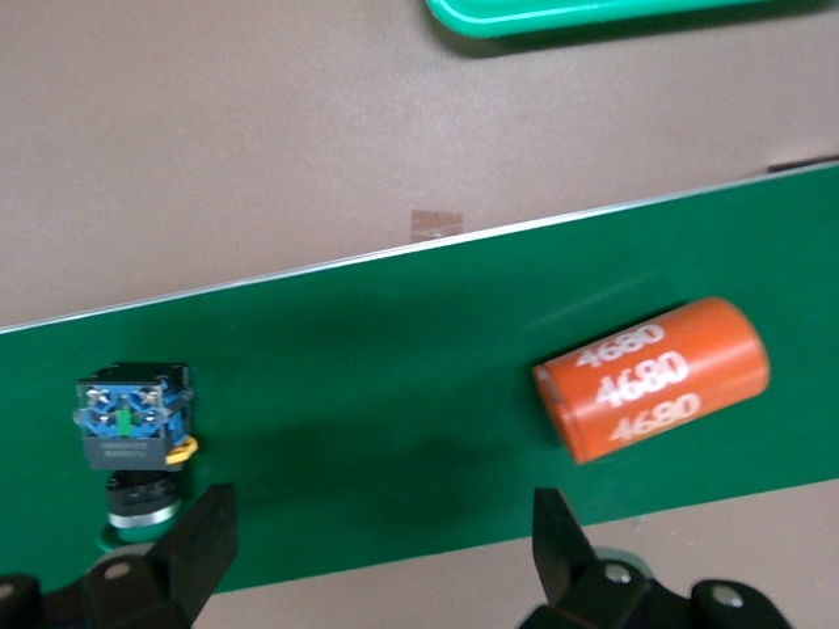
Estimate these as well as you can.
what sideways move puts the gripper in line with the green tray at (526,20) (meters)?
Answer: 0.062 to the right
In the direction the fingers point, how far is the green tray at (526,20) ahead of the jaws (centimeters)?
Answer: 10.3
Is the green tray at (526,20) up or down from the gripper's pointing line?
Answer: up
